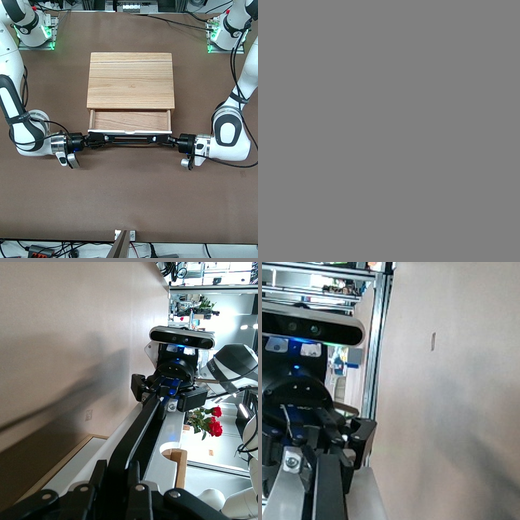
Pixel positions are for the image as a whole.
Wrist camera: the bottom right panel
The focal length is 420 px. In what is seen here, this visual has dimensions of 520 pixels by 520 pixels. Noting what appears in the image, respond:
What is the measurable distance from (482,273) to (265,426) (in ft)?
1.105

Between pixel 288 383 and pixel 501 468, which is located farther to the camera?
pixel 501 468

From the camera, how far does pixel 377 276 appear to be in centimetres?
181.8

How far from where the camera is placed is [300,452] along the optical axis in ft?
0.857

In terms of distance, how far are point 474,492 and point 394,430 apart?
559 mm

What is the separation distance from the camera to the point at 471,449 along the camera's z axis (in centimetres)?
46.5

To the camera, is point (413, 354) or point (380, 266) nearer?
point (413, 354)

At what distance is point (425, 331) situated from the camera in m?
0.781

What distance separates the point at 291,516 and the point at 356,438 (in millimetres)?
87

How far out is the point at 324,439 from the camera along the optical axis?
27.3cm

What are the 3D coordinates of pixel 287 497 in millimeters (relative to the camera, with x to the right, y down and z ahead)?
(-62, 63, 239)

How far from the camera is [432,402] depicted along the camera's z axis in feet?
2.200

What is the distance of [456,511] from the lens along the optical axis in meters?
0.487

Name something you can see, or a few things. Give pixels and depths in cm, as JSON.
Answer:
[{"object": "handle", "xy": [329, 515], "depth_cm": 16.9}]

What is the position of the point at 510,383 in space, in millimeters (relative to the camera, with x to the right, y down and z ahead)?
(108, -6, 391)

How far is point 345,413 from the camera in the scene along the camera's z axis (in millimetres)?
363

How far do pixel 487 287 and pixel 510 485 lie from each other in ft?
0.776

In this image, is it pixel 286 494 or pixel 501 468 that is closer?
pixel 286 494
